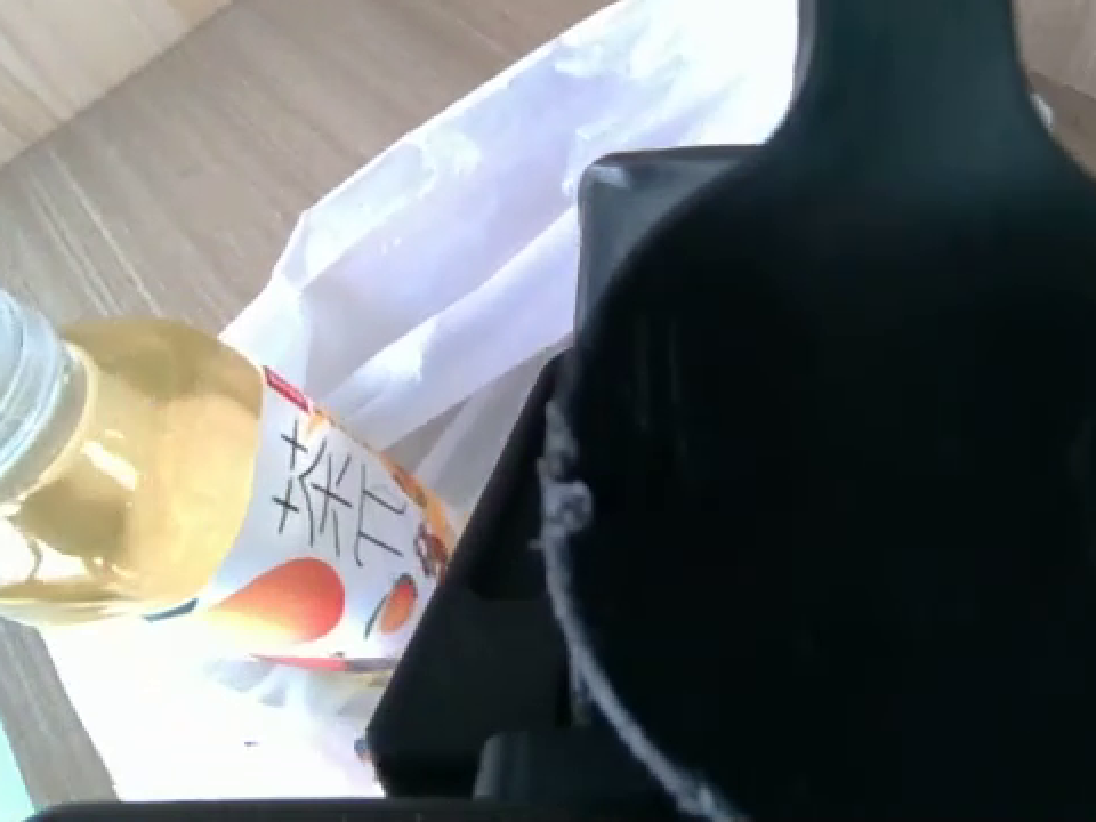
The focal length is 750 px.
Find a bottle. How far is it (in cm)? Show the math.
Pixel: (147, 487)
Opposite edges: (128, 616), (201, 333)
Size in pixels = √((201 − 128)² + (616 − 333)²) = 292 px
True size ≈ 5.8 cm
Distance = focal length × true size ÷ size in pixels = 750 × 5.8 ÷ 292 = 14.9 cm
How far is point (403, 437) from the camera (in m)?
0.28
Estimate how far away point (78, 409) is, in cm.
12.9
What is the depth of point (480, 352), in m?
0.28
